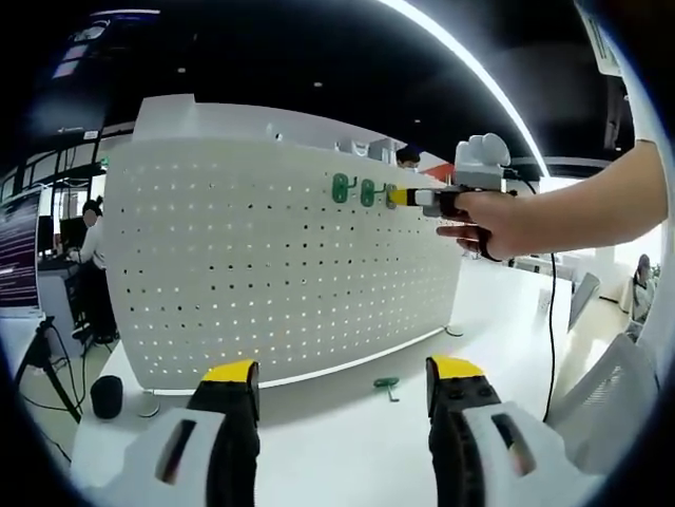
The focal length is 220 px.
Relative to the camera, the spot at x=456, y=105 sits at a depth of 222.2cm.
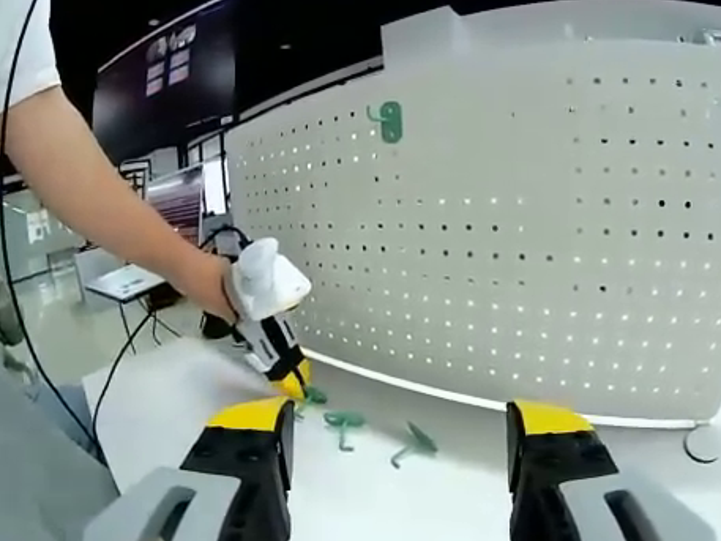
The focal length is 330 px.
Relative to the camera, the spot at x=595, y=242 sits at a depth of 23.0cm.
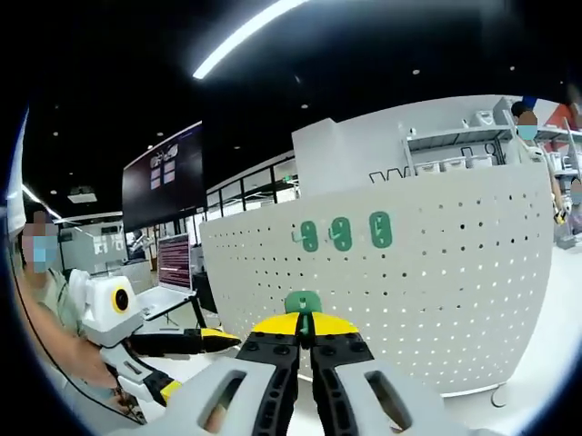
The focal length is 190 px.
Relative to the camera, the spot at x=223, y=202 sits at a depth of 519.6cm.
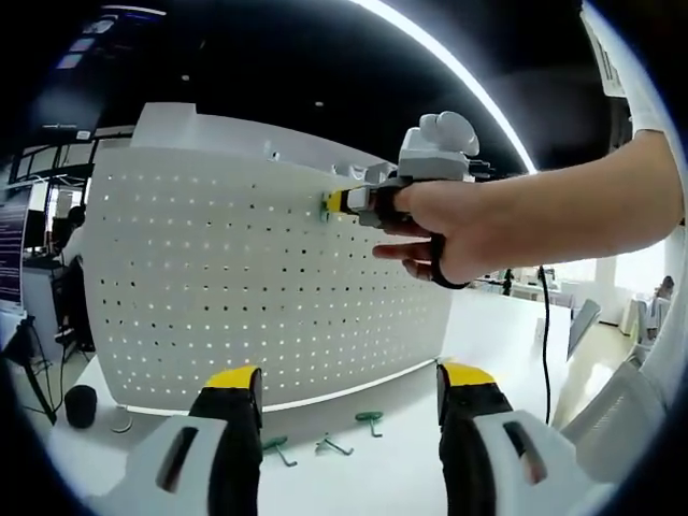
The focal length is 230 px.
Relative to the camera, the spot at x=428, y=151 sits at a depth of 17.8cm.
